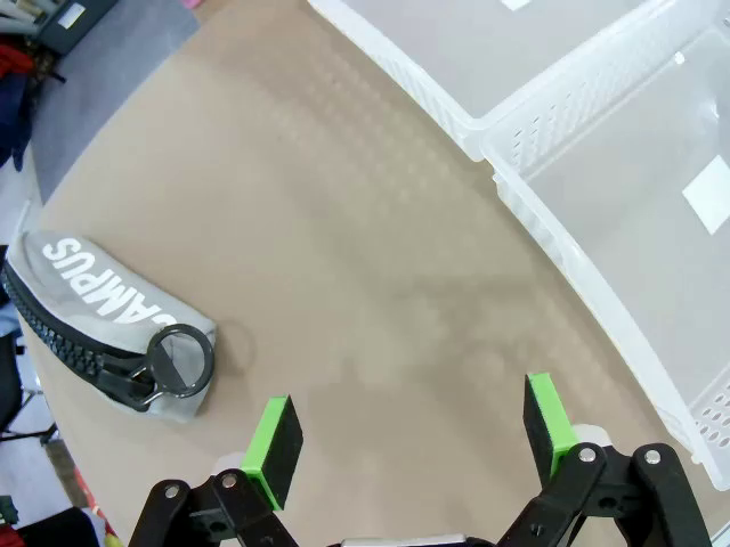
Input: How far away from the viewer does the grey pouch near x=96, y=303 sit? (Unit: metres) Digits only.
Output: 0.250
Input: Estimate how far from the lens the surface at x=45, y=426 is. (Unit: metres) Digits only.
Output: 1.465
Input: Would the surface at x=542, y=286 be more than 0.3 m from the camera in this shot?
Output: no
